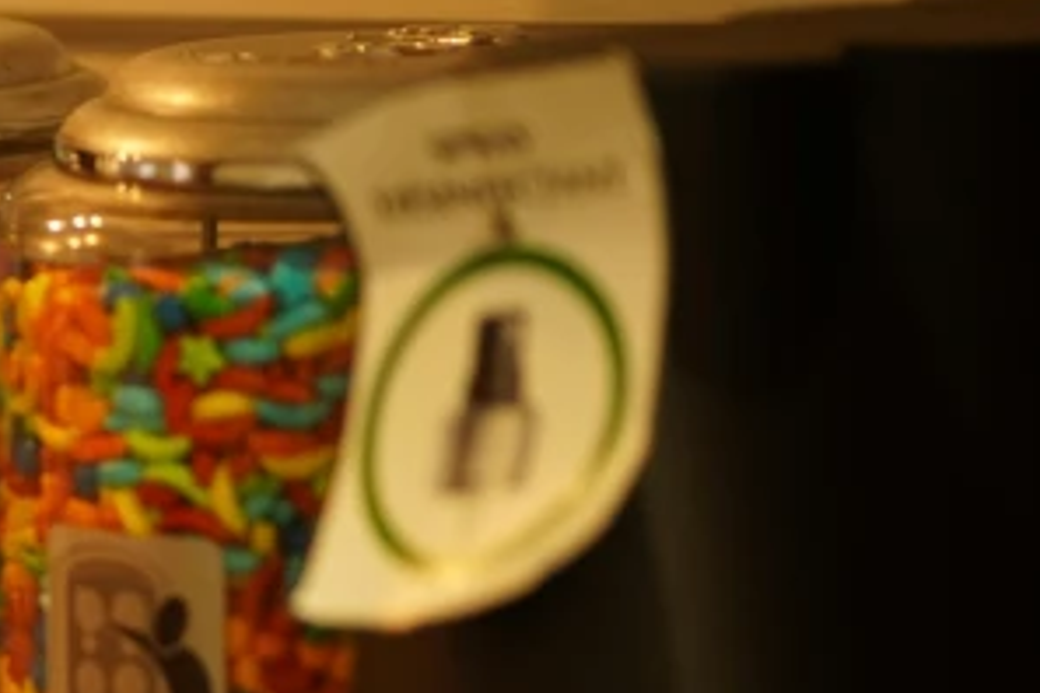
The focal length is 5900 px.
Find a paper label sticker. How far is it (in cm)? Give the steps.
Location: (491, 337)
Endpoints: (421, 624), (548, 71)
Apparent size = √((548 - 421)² + (624 - 71)²) = 567 px
Real size ≈ 14.9 cm
Depth = focal length · real size / apparent size = 5900 · 14.9 / 567 = 155.0 cm
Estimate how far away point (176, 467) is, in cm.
174.9
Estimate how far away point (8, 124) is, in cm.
190.3
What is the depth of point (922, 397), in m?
1.594
